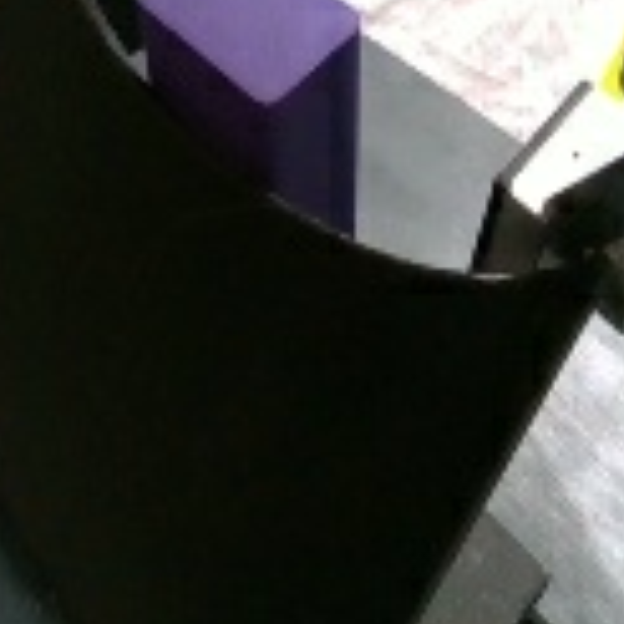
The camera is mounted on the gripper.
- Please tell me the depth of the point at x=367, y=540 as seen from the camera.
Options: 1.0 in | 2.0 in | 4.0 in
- 4.0 in
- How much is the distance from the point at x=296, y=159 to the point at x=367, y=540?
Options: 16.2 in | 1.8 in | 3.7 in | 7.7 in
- 1.8 in
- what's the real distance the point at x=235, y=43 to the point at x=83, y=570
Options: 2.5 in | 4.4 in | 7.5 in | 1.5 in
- 2.5 in
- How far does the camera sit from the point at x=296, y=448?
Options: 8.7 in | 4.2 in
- 4.2 in
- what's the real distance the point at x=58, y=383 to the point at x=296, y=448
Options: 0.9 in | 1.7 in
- 1.7 in
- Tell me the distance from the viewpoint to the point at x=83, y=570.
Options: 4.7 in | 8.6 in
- 4.7 in
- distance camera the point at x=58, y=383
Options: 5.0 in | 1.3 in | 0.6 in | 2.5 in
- 5.0 in
